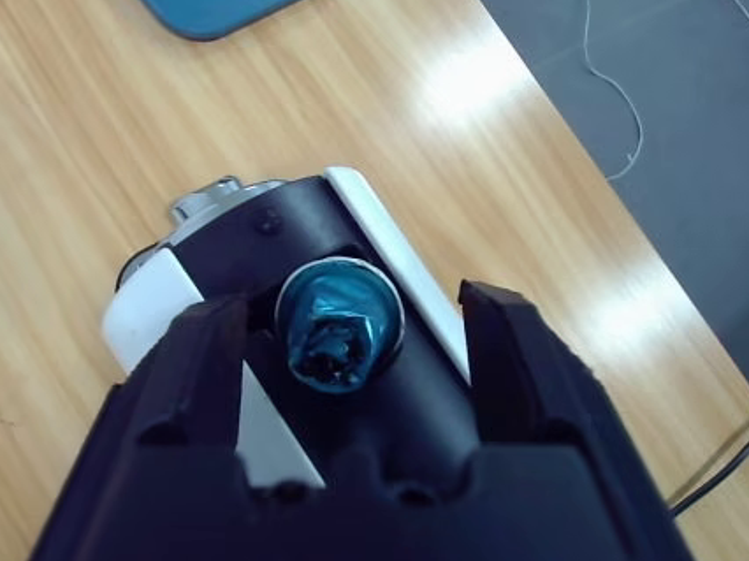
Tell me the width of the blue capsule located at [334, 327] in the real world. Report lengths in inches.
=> Roughly 1.3 in
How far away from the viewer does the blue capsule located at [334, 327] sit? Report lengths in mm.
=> Roughly 128 mm
